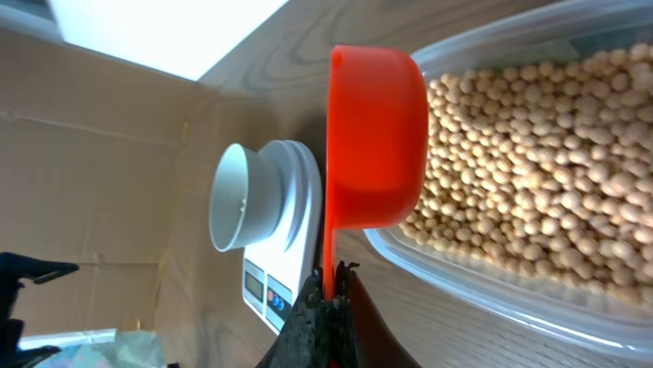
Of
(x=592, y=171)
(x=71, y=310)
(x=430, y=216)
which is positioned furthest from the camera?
(x=71, y=310)

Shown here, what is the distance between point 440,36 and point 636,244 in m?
0.198

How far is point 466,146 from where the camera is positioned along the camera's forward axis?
17.2 centimetres

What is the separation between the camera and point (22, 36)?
2.813 feet

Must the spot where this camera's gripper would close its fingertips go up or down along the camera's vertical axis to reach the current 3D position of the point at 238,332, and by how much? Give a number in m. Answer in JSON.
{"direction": "down", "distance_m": 0.193}

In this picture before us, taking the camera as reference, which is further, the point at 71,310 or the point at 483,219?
the point at 71,310

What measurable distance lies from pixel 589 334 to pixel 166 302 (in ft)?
3.345

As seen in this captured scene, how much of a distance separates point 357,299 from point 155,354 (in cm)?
126.4

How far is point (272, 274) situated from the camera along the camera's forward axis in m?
0.386

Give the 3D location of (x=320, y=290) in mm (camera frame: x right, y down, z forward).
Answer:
(-1, 29, 88)

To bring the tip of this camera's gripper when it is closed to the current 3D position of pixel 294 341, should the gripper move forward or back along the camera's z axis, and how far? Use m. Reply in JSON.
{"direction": "back", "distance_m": 0.031}

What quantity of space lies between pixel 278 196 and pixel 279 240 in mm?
48

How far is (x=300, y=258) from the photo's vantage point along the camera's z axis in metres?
0.339

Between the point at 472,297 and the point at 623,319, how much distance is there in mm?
48

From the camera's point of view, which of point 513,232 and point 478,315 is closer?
point 513,232

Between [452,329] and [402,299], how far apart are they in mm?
45

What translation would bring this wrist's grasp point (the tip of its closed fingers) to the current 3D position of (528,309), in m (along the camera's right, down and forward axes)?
(0.079, 0.014, 0.031)

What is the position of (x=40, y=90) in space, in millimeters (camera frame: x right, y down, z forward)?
(-759, -245, 880)

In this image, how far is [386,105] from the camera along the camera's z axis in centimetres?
9.4

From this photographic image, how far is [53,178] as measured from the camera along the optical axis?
0.903 metres

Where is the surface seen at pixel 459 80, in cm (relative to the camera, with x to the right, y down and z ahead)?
(7.2, -5.4, 17.4)

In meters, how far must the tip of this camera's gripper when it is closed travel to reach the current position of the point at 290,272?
0.265

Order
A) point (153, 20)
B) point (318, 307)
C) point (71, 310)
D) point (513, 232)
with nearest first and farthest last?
point (318, 307) → point (513, 232) → point (153, 20) → point (71, 310)

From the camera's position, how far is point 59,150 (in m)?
0.908

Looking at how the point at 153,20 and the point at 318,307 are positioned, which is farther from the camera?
the point at 153,20

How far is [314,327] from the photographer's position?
0.069m

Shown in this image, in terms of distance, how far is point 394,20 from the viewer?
1.016 ft
